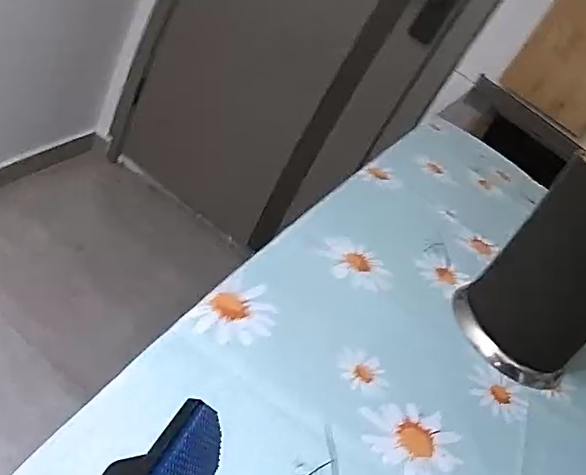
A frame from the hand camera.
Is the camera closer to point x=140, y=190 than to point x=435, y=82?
No
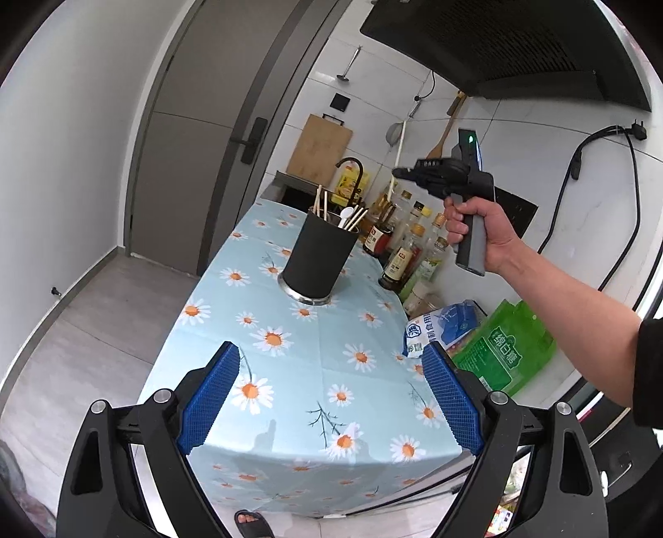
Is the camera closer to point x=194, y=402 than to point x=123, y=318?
Yes
